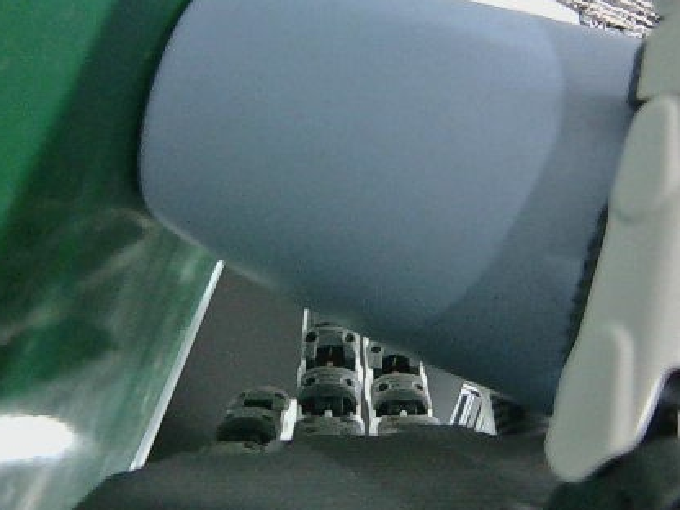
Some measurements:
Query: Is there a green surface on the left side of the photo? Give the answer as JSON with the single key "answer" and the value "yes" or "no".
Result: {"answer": "yes"}
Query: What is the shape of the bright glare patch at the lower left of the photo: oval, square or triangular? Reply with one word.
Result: Oval
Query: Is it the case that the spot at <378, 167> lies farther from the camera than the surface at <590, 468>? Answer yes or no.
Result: yes
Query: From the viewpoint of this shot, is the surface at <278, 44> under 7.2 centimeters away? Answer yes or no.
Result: no
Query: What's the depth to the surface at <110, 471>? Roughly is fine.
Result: 22 centimeters
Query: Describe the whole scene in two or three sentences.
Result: A big, smooth grey-blue object fills much of the view, with a pale gripper finger along the right side. A shiny green surface is on the left. Along the bottom are a dark, blurry shape and some grey and black mechanical-looking parts.
